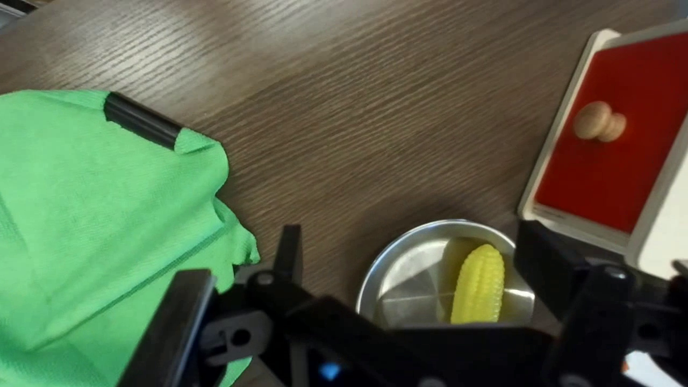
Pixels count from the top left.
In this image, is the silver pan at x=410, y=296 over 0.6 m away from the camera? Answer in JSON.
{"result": false}
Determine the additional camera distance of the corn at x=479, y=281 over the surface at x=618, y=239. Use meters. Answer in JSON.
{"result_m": 0.078}
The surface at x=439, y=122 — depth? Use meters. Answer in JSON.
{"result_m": 0.301}
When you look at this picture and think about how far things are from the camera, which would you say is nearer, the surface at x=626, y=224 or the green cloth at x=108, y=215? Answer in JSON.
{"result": "surface at x=626, y=224"}
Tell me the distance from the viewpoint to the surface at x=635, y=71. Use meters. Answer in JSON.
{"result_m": 0.246}
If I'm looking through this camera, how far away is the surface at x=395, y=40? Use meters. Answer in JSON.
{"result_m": 0.285}
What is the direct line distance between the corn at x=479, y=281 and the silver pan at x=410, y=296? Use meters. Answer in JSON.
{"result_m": 0.057}
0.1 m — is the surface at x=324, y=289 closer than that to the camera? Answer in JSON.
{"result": false}
